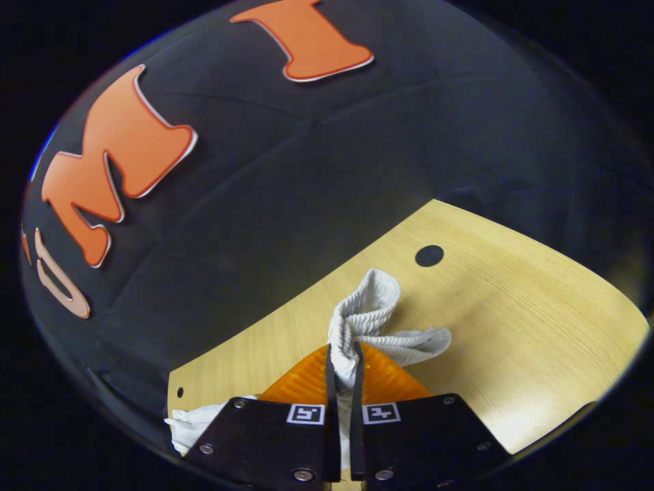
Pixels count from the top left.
Between the surface at (266, 243) and the surface at (369, 234), which is at greater depth? -> The surface at (369, 234).
Based on this photo, what's the distance between the surface at (347, 86) and the surface at (369, 234)? [centimeters] -> 29.3 cm.
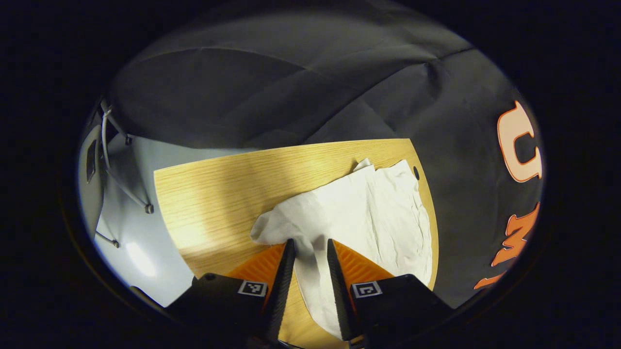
Between the surface at (271, 202) and the surface at (199, 254), which is at greater depth? -> The surface at (271, 202).
Based on this photo, what's the distance between the surface at (212, 90) and the surface at (231, 196)? [centimeters] -> 45.3 cm.
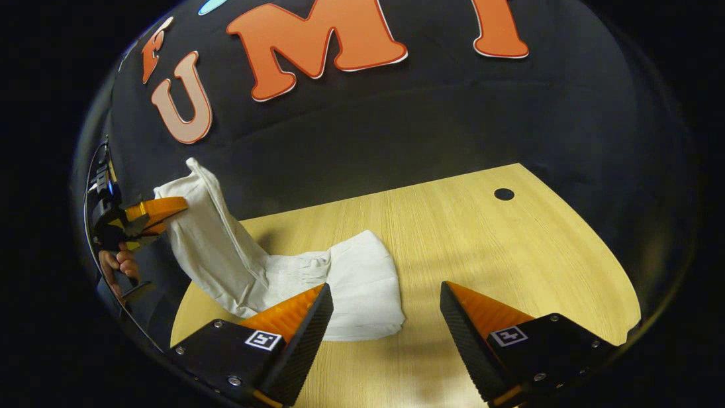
Between the surface at (443, 140) and the surface at (352, 229), which is at greater depth? -> The surface at (352, 229).
Based on this photo, what's the distance between the surface at (271, 87) and the surface at (552, 187)? [centimeters] -> 89.0 cm.
